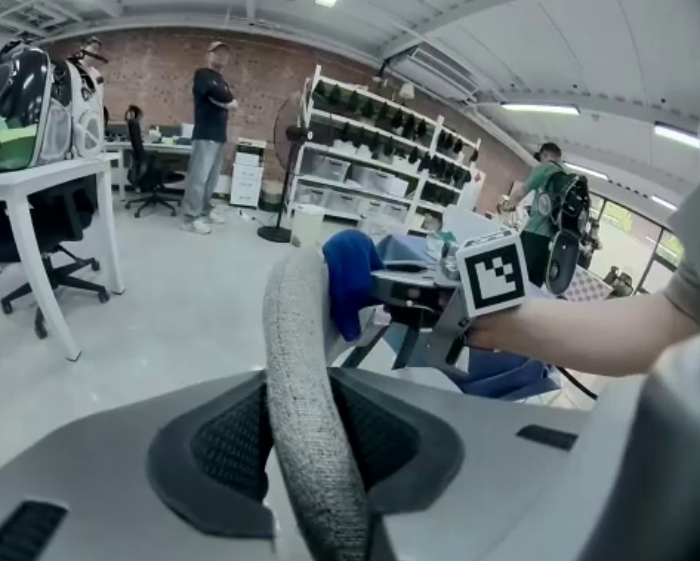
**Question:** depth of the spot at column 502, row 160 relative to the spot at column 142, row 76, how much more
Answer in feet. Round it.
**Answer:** 10 feet

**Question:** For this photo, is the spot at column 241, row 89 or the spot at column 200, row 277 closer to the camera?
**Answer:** the spot at column 200, row 277

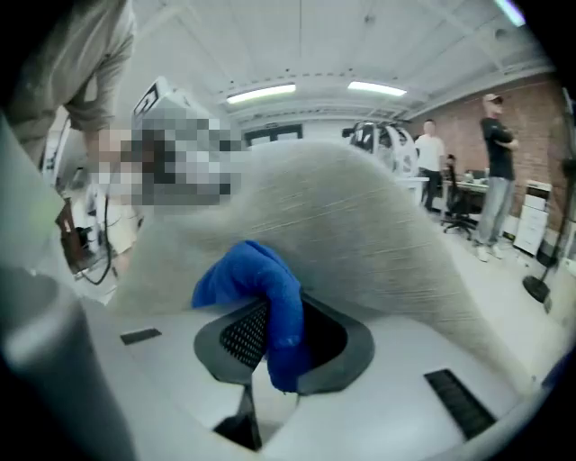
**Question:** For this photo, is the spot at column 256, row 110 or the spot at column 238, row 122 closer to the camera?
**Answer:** the spot at column 256, row 110

